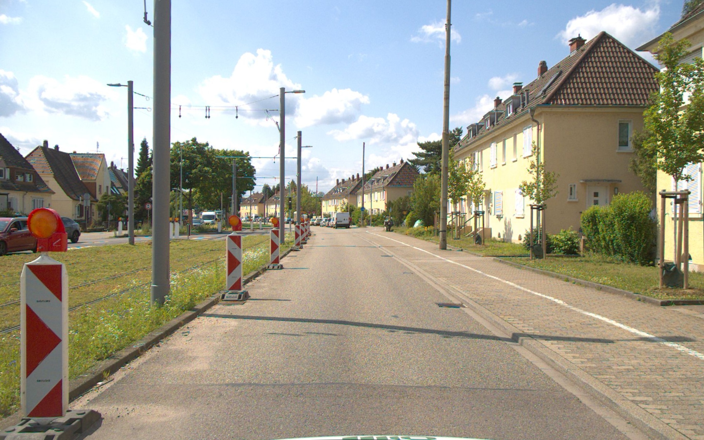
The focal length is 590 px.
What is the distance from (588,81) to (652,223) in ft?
40.9

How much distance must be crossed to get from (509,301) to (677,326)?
2.95 metres

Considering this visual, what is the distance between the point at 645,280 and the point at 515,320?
5621mm

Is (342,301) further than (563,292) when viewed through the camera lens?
No

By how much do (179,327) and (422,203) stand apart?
126 ft

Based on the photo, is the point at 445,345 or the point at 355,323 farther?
the point at 355,323

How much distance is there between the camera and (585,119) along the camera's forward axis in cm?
2764

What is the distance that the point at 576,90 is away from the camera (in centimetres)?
2798

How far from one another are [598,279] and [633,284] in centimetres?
96

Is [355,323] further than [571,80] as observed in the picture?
No

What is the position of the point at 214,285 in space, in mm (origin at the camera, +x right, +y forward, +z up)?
(-2870, 11847, -1318)

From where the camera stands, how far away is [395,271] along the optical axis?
1623 cm

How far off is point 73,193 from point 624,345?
238 feet

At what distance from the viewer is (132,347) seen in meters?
6.50

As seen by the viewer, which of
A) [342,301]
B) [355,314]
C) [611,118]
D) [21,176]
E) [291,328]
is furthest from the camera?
[21,176]

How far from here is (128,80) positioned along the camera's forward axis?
107 ft

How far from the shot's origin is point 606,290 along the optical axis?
1213 cm

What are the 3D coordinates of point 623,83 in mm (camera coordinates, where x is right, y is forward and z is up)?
(12690, 28246, 6035)

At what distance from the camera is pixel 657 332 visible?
25.2 feet

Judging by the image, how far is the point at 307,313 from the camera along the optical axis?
921cm

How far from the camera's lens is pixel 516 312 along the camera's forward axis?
364 inches

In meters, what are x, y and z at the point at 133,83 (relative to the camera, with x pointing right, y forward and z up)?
(-12.45, 32.81, 7.01)

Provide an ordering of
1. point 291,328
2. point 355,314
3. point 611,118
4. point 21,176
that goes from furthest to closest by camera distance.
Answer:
point 21,176 → point 611,118 → point 355,314 → point 291,328
